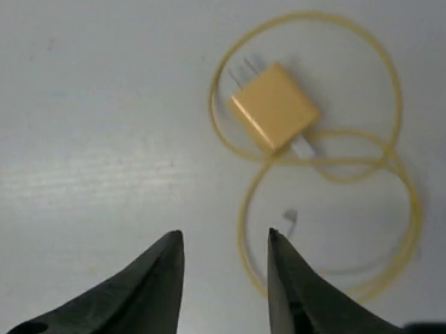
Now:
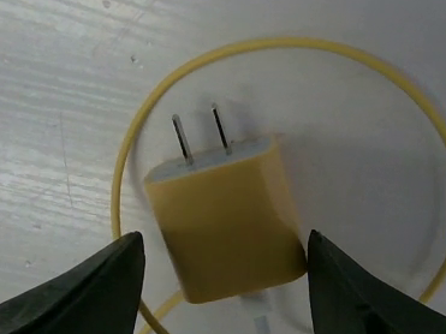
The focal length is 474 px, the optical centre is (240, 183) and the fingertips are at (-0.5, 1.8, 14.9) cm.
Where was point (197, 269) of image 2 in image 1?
[267, 129]
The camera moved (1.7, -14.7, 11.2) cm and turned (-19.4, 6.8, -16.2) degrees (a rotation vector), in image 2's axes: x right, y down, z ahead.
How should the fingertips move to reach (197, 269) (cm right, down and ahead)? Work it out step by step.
Match in image 1: (267, 129)
Lens distortion: small
Corrected for the turn = (267, 129) rotated by (19.4, -6.8, 16.2) degrees = (250, -42)
Disparity in y = -42 - 269 = -311 px
Pixels from centre = -42 - 183 = -225 px
Depth = (focal length · move down - pixels from centre · move ahead) / disparity = (474 · (-14.7) - (-225) · 11.2) / (-311) = (-6967.8 - (-2520)) / (-311) = -4447.8 / (-311) = 14.3 cm
Right of the camera = (x - centre x) · depth / focal length = (197 - 240) · 14.3 / 474 = -1.3 cm
Down from the camera = (y - centre y) · depth / focal length = (269 - 183) · 14.3 / 474 = 2.6 cm
From the fingertips = (right, down, depth) - fingertips = (-1.3, 2.6, 14.3) - (-0.5, 1.8, 14.9) = (-0.8, 0.8, -0.6) cm
Would closing now pinch that exact spot? yes
